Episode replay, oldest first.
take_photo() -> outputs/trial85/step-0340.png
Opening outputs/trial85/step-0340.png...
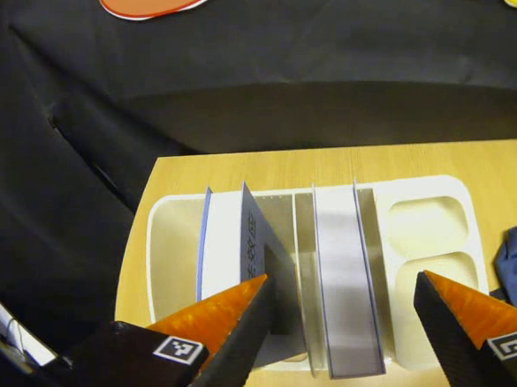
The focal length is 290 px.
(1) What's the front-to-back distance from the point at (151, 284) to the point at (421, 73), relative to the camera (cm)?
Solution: roughly 8.6 centimetres
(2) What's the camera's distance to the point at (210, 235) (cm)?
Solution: roughly 21.2 centimetres
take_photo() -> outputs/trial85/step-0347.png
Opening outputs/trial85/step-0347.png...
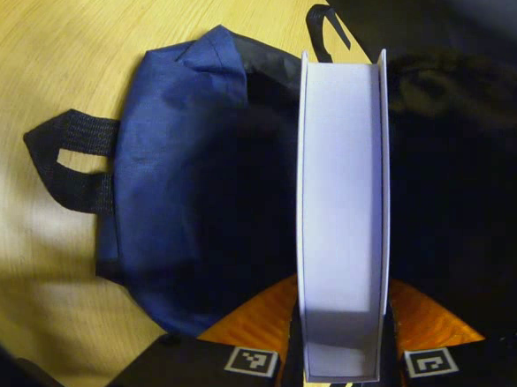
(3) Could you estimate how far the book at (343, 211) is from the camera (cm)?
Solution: roughly 11.3 centimetres
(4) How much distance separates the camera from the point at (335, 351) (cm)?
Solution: roughly 11.1 centimetres
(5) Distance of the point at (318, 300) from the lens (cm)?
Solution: roughly 11.4 centimetres
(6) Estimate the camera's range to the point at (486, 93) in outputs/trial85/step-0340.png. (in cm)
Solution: roughly 35.0 centimetres
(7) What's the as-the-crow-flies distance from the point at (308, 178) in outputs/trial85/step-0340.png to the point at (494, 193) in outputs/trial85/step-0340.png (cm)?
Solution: roughly 33.8 centimetres
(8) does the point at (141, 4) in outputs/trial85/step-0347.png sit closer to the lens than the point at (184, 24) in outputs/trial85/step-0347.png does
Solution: yes
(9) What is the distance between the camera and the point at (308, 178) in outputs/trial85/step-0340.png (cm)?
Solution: roughly 47.7 centimetres
